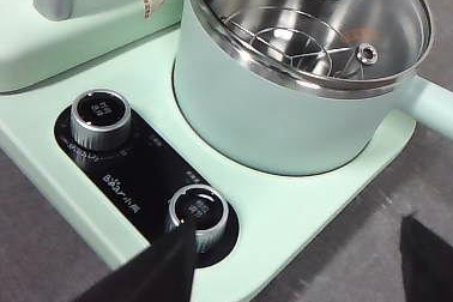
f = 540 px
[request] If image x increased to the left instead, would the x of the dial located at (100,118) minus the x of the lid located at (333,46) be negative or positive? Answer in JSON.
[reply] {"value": "positive"}
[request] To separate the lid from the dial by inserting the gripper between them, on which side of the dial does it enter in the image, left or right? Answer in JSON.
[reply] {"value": "right"}
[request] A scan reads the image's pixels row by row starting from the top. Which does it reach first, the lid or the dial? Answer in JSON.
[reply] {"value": "the lid"}
